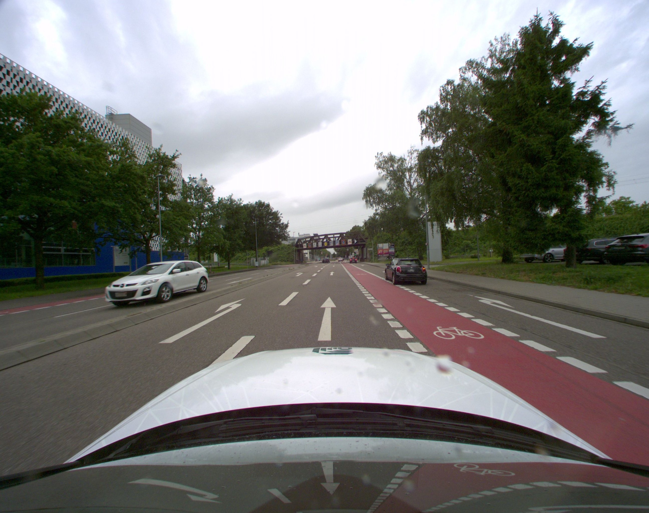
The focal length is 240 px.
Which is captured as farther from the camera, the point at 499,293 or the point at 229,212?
the point at 229,212

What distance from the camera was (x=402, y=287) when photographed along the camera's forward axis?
38.1 feet

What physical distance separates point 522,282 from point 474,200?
20.3 ft

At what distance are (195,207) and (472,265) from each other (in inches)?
1361

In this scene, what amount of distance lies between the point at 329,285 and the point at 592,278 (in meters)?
10.4

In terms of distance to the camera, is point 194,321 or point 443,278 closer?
point 194,321

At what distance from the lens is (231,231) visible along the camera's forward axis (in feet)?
150

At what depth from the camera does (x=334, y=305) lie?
25.4 ft

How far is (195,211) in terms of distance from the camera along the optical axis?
1335 inches

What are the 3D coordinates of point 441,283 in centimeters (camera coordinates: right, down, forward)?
(595, 150, 1286)

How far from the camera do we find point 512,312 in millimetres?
6336

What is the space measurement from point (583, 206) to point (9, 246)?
3735 cm

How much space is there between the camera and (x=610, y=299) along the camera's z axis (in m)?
6.77

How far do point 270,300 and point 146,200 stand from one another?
65.4 feet

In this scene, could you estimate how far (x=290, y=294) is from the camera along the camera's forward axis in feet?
33.1

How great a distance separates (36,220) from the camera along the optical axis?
17.8 metres

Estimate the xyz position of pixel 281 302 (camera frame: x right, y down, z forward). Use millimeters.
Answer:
(-1645, 1609, 8336)

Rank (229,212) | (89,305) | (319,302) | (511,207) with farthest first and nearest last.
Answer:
(229,212)
(511,207)
(89,305)
(319,302)

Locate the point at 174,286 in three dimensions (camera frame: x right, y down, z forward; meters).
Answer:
(-6.35, 1.27, 9.95)

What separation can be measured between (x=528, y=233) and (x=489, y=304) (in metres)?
6.64

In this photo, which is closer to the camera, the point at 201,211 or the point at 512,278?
the point at 512,278

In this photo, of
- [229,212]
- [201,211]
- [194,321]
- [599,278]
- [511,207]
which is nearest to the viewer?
[194,321]

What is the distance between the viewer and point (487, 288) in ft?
33.4
